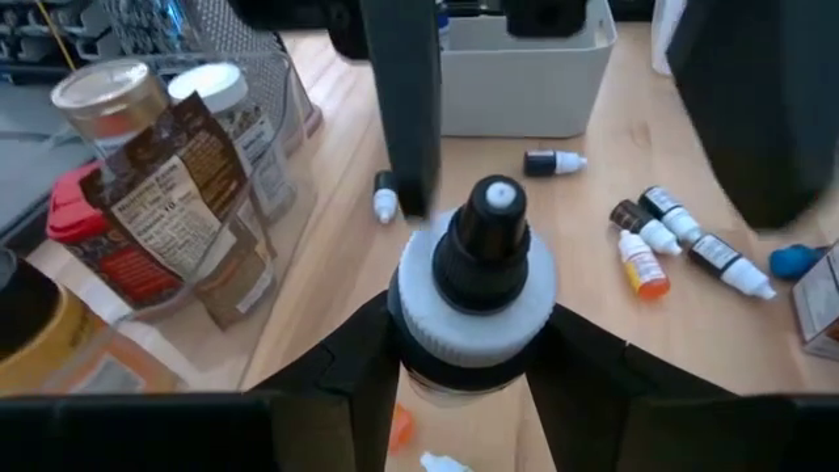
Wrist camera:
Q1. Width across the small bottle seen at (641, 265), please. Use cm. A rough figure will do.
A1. 2 cm

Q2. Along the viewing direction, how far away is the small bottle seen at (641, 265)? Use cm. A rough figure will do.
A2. 25 cm

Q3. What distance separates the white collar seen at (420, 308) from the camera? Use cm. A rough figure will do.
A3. 8 cm

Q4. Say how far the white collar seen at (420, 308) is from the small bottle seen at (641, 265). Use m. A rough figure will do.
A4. 0.21 m

